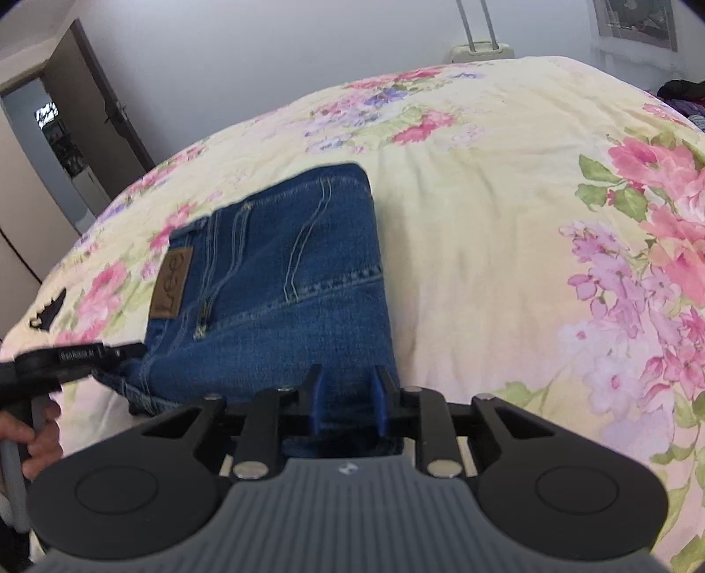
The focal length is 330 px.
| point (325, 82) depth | 168.7 centimeters |
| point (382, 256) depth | 26.0 centimeters |
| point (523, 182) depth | 26.2 centimeters |
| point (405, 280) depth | 23.3 centimeters |
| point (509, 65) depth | 57.9 centimeters |
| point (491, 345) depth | 17.3 centimeters |
